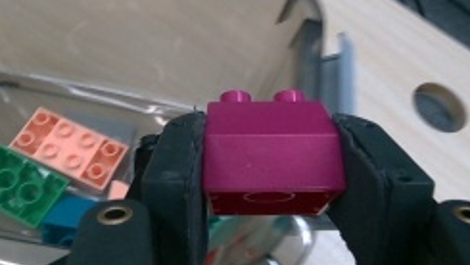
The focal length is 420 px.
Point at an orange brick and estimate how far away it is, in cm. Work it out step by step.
Pixel: (54, 141)
Opposite edges: (25, 127), (115, 171)
Size in the image = sqrt((115 - 25)^2 + (171 - 127)^2) = 100 px
Real size ≈ 6.3 cm
Depth = focal length * real size / size in the image = 420 * 6.3 / 100 = 26.5 cm
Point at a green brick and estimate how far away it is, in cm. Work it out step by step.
Pixel: (12, 183)
Opposite edges: (3, 210), (29, 160)
Size in the image = sqrt((29 - 3)^2 + (210 - 160)^2) = 56 px
Real size ≈ 3.0 cm
Depth = focal length * real size / size in the image = 420 * 3.0 / 56 = 22.5 cm
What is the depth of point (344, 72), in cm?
18.5
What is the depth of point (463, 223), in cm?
6.6
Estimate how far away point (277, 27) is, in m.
0.225
